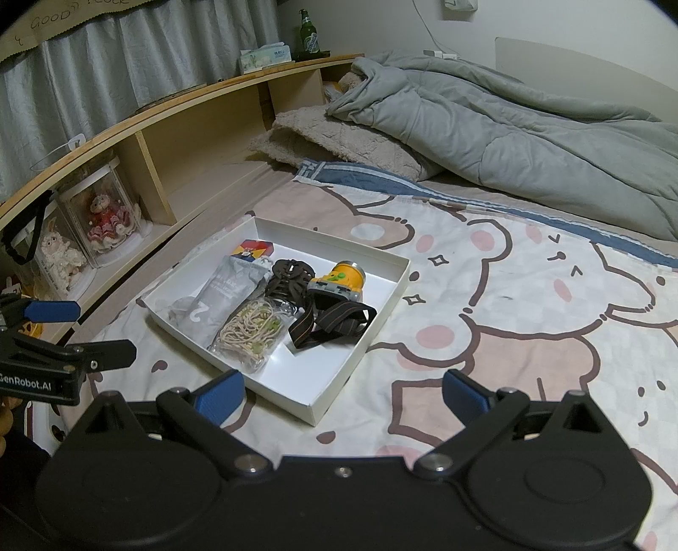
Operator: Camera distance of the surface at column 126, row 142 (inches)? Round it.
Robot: 21 in
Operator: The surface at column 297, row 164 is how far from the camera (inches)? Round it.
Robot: 32 in
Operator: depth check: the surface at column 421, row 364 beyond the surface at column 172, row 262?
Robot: No
